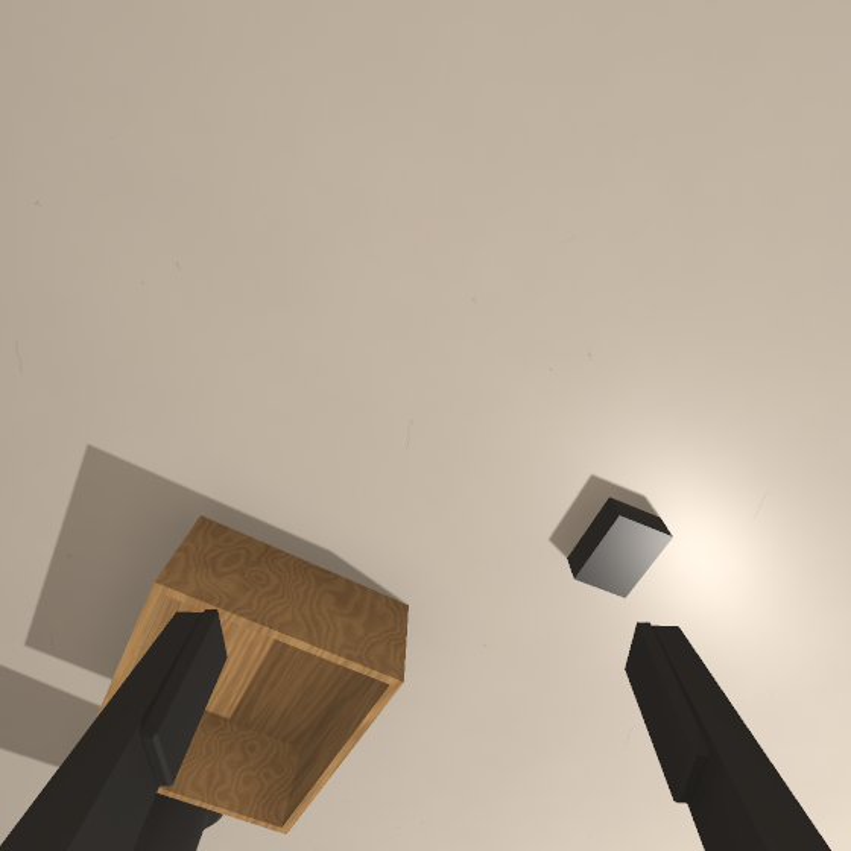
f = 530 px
My fingers vs the block: how far apart, left to right?
(A) 0.092 m left
(B) 0.092 m right
-> (B) 0.092 m right
lateral delta fingertips to the bin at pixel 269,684
(A) 0.099 m left
(B) 0.099 m right
-> (A) 0.099 m left
Per the end effector's camera, does it need to go up or down to point at the bin?
(A) up
(B) down
-> (B) down
Tell me if point 487,710 is further right than the fingers.
(A) No
(B) Yes
-> (B) Yes
What 3D move, in the hand's own frame, puts the fingertips on point 835,335?
(A) 0.175 m right, then 0.010 m up, then 0.160 m forward
(B) 0.175 m left, then 0.010 m up, then 0.160 m forward
-> (A) 0.175 m right, then 0.010 m up, then 0.160 m forward
